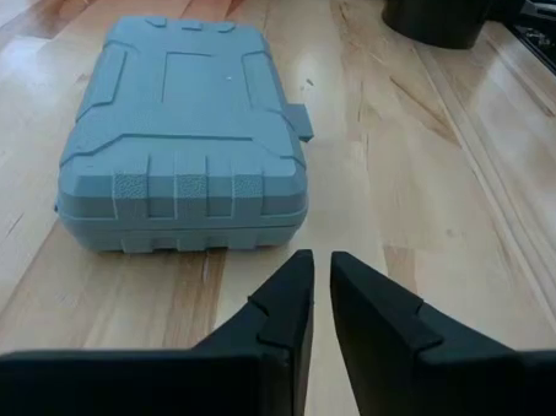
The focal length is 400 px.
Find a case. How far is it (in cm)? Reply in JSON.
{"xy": [182, 181], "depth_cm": 18.1}
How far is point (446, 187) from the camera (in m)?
0.298
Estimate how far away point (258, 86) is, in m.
0.247
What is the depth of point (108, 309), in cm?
18.2
